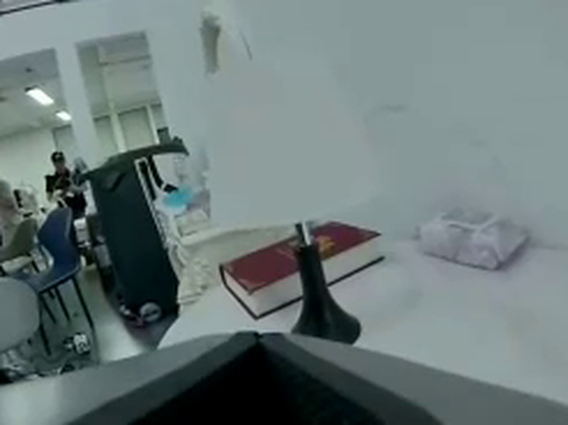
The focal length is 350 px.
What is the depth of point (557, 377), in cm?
25.3
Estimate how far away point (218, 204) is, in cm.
40.1
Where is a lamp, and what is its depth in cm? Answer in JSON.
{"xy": [289, 148], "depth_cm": 36.1}
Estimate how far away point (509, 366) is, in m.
0.30
